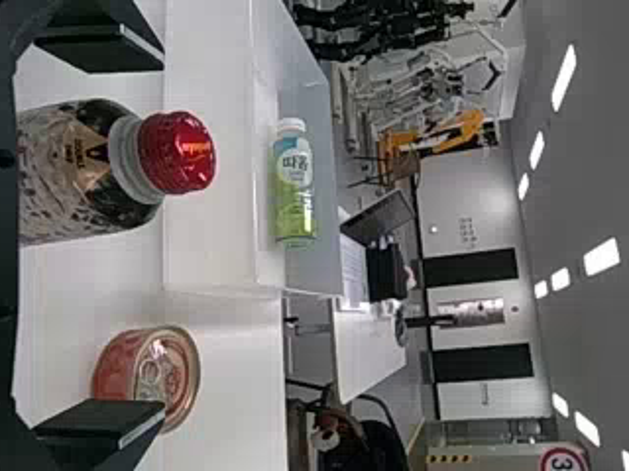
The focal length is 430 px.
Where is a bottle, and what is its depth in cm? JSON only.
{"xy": [291, 181], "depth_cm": 58.4}
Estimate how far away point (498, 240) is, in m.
6.814
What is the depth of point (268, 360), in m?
0.544
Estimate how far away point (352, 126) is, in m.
4.848
